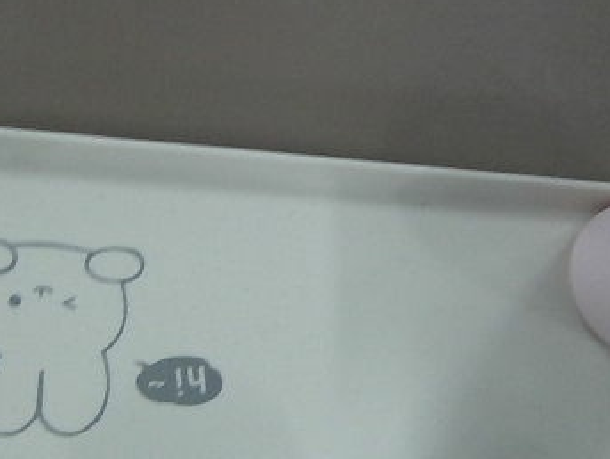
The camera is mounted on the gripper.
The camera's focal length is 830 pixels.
Input: Looking at this photo, what's the depth of the spot at pixel (x=235, y=319)?
Output: Around 0.277 meters.
Input: How distant is the spot at pixel (x=326, y=102) from the spot at pixel (x=235, y=319)?
Output: Straight line: 0.084 meters.
Input: For this image, is the spot at pixel (x=326, y=102) less than 0.2 meters away from the camera? (yes/no)
Output: no
Input: Tell me the distance from the camera to the spot at pixel (x=331, y=166).
Output: Estimated at 0.291 meters.
Input: Tell me if the spot at pixel (x=80, y=132) is beyond 0.7 meters from the camera. (yes/no)
Output: no
